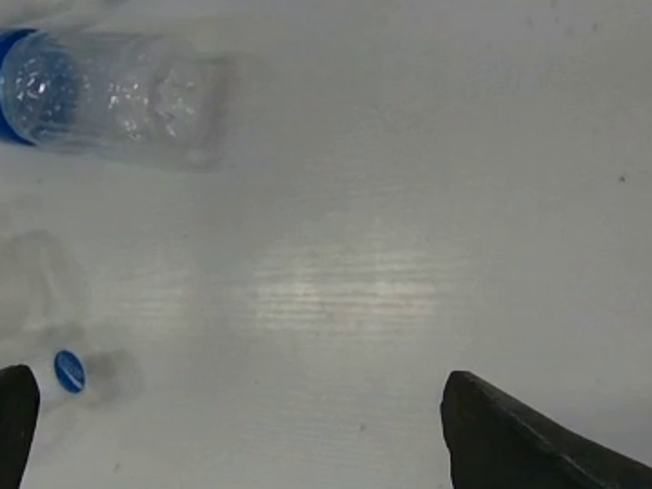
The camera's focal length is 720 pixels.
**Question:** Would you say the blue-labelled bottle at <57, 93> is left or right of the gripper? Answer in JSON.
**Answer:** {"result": "left"}

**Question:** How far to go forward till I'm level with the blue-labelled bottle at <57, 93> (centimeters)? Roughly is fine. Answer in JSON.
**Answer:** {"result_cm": 25}

